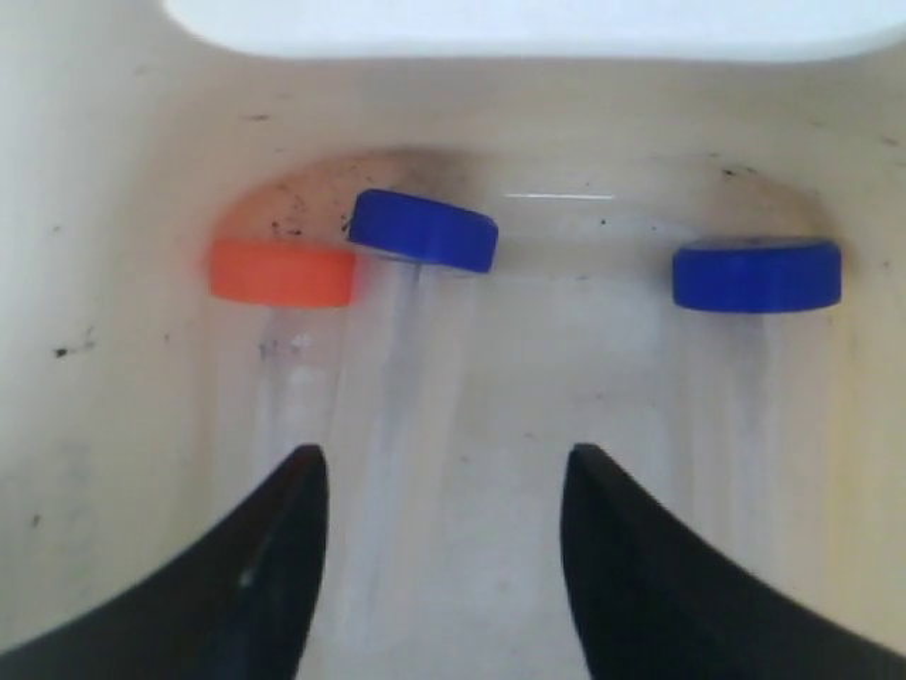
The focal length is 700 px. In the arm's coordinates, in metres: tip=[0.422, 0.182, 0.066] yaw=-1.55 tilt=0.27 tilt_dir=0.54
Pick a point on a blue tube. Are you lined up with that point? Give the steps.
Blue tube: at (425, 233)
Spot straight below the gripper: (477, 402)
Gap right in the picture ≈ -0.011 m
Gap up in the picture ≈ 0.044 m
Picture right, in the arm's axes = (cos(yaw), sin(yaw)) = (cos(-1.55), sin(-1.55)) = (0.021, -1.000)
Picture up, in the arm's axes = (-sin(yaw), cos(yaw)) = (1.000, 0.021)
Move = gap right × picture right + gap up × picture up = -0.011 × (0.021, -1.000) + 0.044 × (1.000, 0.021) = (0.044, 0.012) m
Goal = tip + move = (0.422, 0.182) + (0.044, 0.012) = (0.466, 0.194) m
Length of the move = √(0.044² + 0.012²) = 0.046 m
Lined up (within 0.02 m)? 0.046 ≥ 0.02, so no
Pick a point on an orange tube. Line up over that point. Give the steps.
Orange tube: at (283, 272)
Spot straight below the gripper: (477, 402)
Gap right in the picture ≈ -0.043 m
Gap up in the picture ≈ 0.035 m
Picture right, in the arm's axes = (cos(yaw), sin(yaw)) = (cos(-1.55), sin(-1.55)) = (0.021, -1.000)
Picture up, in the arm's axes = (-sin(yaw), cos(yaw)) = (1.000, 0.021)
Move = gap right × picture right + gap up × picture up = -0.043 × (0.021, -1.000) + 0.035 × (1.000, 0.021) = (0.034, 0.044) m
Goal = tip + move = (0.422, 0.182) + (0.034, 0.044) = (0.456, 0.226) m
Length of the move = √(0.034² + 0.044²) = 0.056 m
Lined up to begin with (within 0.02 m)? 0.056 ≥ 0.02, so no
